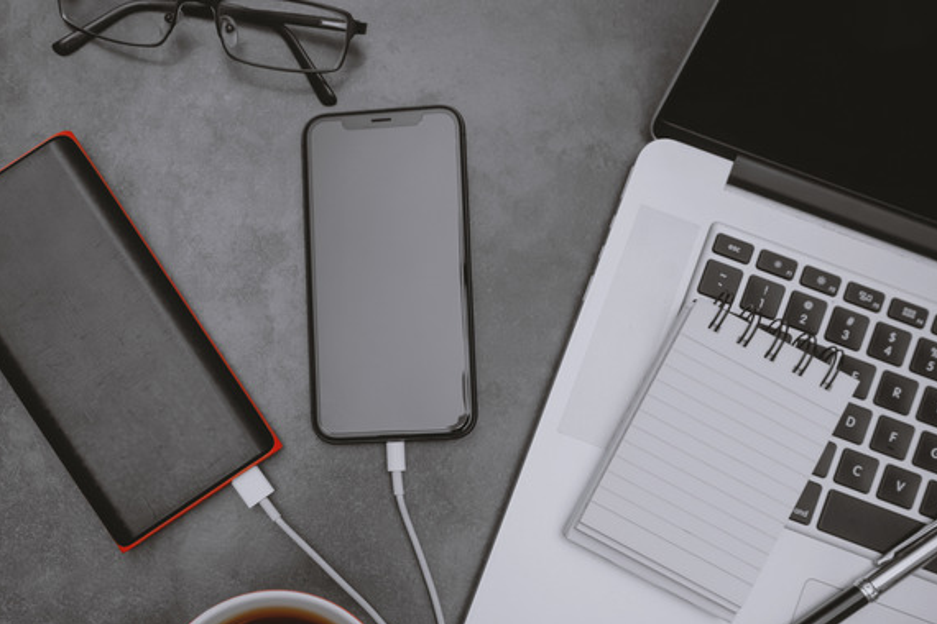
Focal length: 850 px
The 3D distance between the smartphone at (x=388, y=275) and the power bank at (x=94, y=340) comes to 12.9 centimeters.
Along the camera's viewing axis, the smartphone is 37.0 centimeters out.
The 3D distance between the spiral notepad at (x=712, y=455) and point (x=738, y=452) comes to 1.0 centimeters.
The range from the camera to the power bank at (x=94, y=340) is 36.4 centimeters.
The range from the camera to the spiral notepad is 33.9 centimeters.
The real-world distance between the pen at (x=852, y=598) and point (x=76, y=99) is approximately 39.2 centimeters.
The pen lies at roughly 33.6 centimeters from the camera.
